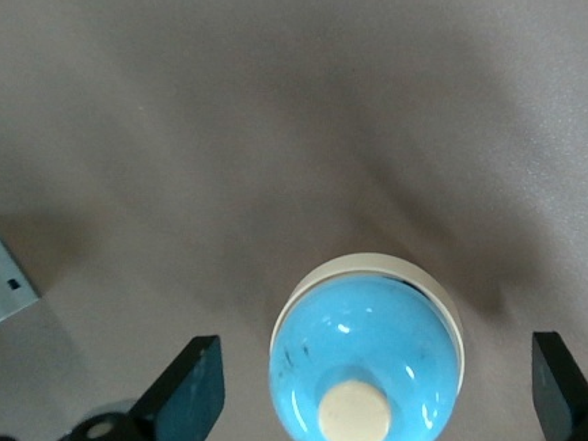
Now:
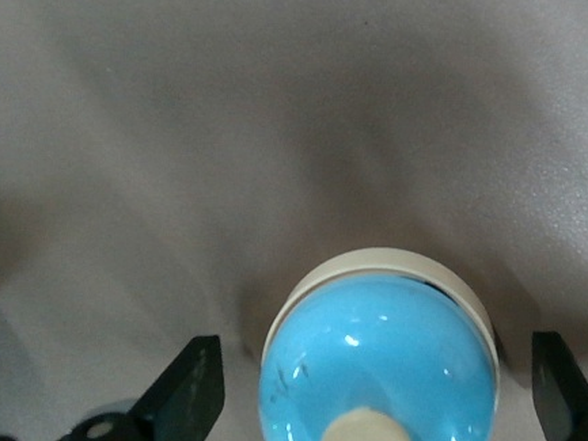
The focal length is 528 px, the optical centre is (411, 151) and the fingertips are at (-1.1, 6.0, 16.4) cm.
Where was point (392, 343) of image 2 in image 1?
[375, 330]
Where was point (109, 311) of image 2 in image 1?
[141, 307]
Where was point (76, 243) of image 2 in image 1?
[113, 250]
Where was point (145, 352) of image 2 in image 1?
[172, 341]
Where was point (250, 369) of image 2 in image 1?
[261, 353]
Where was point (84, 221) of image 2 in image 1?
[120, 232]
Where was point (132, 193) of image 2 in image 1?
[160, 208]
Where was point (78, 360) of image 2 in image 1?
[115, 347]
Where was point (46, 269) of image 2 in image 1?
[88, 272]
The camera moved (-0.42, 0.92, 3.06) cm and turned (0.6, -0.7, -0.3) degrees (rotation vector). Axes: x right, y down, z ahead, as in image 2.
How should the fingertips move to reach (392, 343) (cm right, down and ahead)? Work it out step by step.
Same point in image 1: (375, 330)
Lens distortion: small
With the camera's turn undone = (375, 330) rotated by (-0.6, 0.7, 0.3) degrees = (380, 336)
Shift in x = 380 - 392 = -12 px
Pixels from centre = 380 - 411 = -31 px
Depth = (focal length * move right - pixels from centre * move ahead) / shift = (528 * (-0.42) - (-31) * 3.06) / (-12) = (-221.76 - (-94.86)) / (-12) = -126.9 / (-12) = 10.6 cm
Right of the camera = (x - centre x) * depth / focal length = (392 - 411) * 10.6 / 528 = -0.4 cm
Down from the camera = (y - centre y) * depth / focal length = (343 - 151) * 10.6 / 528 = 3.9 cm
Offset = (right, down, depth) - fingertips = (-0.4, 3.9, 10.6) - (-1.1, 6.0, 16.4) = (0.7, -2.1, -5.8) cm
Between the fingers? no
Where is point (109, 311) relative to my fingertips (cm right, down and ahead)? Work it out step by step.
Same point in image 1: (141, 307)
Lens distortion: small
With the camera's turn undone = (141, 307) rotated by (-0.6, 0.7, 0.3) degrees = (147, 311)
Shift in x = 147 - 109 = 38 px
Pixels from centre = 147 - 411 = -264 px
Depth = (focal length * move right - pixels from centre * move ahead) / shift = (528 * (-0.42) - (-264) * 3.06) / 38 = (-221.76 - (-807.84)) / 38 = 586.08 / 38 = 15.4 cm
Right of the camera = (x - centre x) * depth / focal length = (109 - 411) * 15.4 / 528 = -8.8 cm
Down from the camera = (y - centre y) * depth / focal length = (311 - 151) * 15.4 / 528 = 4.7 cm
Offset = (right, down, depth) - fingertips = (-8.8, 4.7, 15.4) - (-1.1, 6.0, 16.4) = (-7.7, -1.3, -1.0) cm
Between the fingers? no
